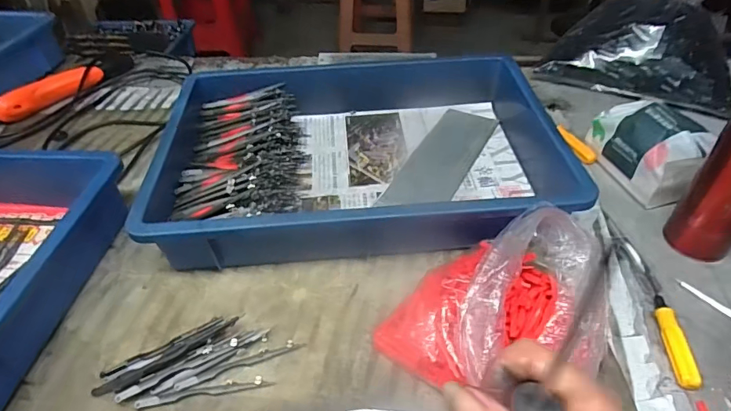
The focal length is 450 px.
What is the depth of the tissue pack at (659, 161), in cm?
51.6
